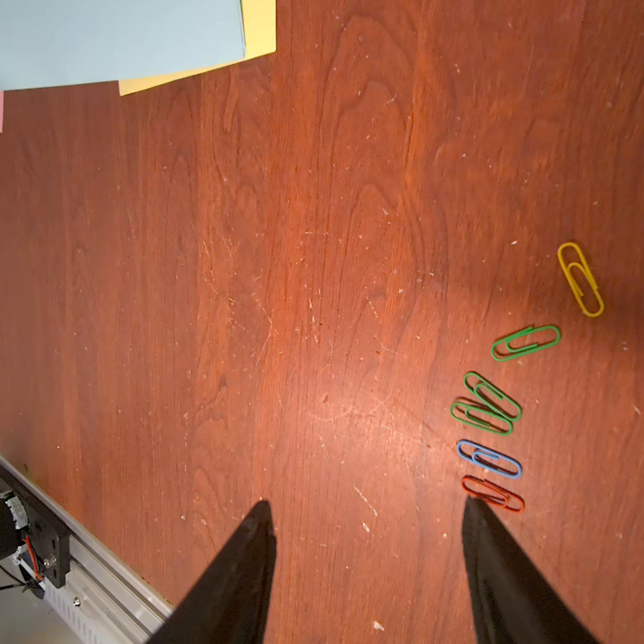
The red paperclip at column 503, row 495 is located 9.4cm from the end effector's fingertips.
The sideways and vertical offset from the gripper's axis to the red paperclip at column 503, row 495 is 5.8cm right and 5.3cm down.
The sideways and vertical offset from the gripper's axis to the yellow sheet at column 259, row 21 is 6.3cm left and 13.4cm up.
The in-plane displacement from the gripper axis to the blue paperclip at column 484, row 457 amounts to 5.1cm right and 4.1cm down.
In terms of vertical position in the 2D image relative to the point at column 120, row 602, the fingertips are further up.
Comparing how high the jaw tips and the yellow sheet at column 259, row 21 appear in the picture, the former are lower.
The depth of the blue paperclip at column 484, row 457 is 16.7cm.
